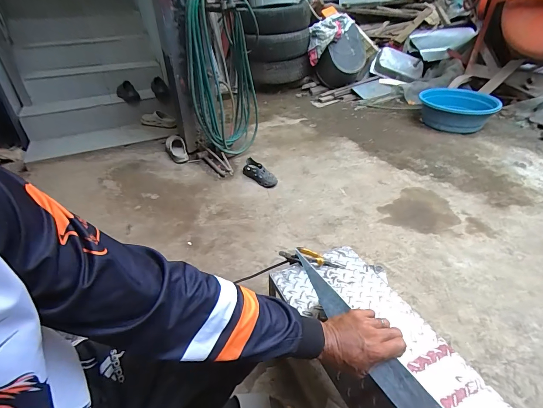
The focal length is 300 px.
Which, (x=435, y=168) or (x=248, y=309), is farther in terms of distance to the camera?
(x=435, y=168)

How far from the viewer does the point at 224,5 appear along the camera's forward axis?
1.556 m

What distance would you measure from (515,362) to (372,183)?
1.188 meters

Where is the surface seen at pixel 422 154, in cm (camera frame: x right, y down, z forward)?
(118.5, -38.7, 235.1)

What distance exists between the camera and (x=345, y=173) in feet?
6.922

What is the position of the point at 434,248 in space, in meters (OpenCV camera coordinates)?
(0.802, 0.220, 1.477)

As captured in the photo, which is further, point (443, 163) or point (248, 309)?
point (443, 163)

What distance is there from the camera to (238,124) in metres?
2.842

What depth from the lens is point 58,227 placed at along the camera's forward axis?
26.0 centimetres

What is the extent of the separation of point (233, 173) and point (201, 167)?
216mm

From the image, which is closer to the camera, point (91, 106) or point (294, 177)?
point (294, 177)

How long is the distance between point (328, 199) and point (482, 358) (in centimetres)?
103.0

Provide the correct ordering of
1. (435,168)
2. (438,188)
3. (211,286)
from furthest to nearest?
1. (435,168)
2. (438,188)
3. (211,286)

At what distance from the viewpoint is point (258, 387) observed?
37.81 inches

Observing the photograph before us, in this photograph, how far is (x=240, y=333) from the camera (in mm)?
412

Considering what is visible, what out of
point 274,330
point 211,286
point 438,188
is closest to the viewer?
point 211,286

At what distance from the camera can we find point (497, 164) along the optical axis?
7.216ft

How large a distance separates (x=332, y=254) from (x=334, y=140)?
1.739m

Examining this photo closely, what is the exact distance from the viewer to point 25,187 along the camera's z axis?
0.247 meters

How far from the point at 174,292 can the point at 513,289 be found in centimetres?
149.0

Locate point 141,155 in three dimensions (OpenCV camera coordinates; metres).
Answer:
(-0.916, -0.342, 2.110)

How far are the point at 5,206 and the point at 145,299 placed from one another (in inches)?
5.91

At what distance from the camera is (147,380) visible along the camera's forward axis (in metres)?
0.476
